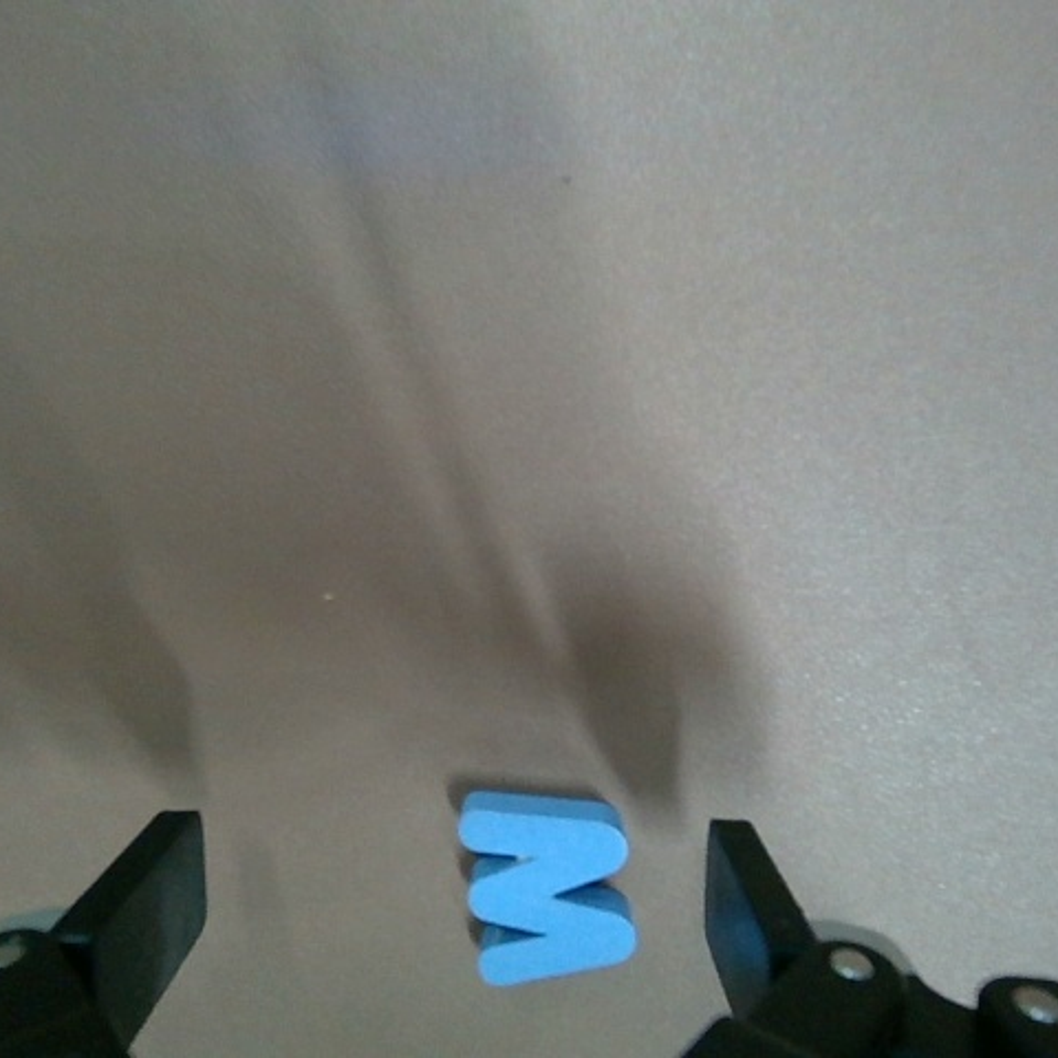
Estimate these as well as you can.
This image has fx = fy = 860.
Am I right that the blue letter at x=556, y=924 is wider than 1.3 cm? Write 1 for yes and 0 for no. 1
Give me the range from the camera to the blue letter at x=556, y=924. 16.4 cm, roughly.
